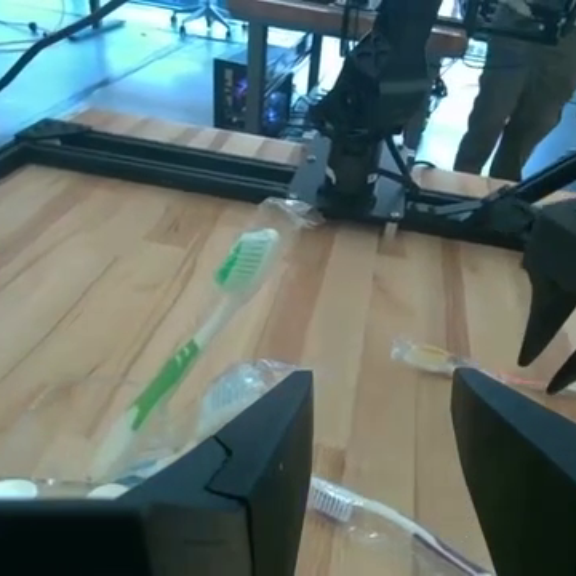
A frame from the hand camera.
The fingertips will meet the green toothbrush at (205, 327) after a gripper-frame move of 0.07 metres left, 0.04 metres down and 0.11 metres forward.
